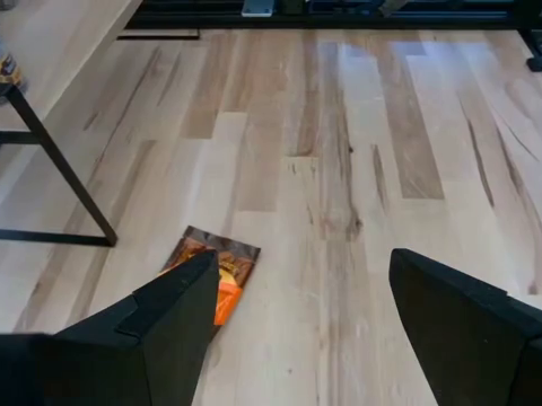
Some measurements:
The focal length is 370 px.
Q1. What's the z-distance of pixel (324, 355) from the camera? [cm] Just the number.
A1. 29.1

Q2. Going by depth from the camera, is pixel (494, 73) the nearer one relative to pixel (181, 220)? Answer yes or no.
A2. No.

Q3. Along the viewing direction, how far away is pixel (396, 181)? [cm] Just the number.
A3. 40.5

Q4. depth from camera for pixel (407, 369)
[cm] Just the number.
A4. 28.3

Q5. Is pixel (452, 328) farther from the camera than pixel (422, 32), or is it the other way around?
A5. pixel (422, 32)

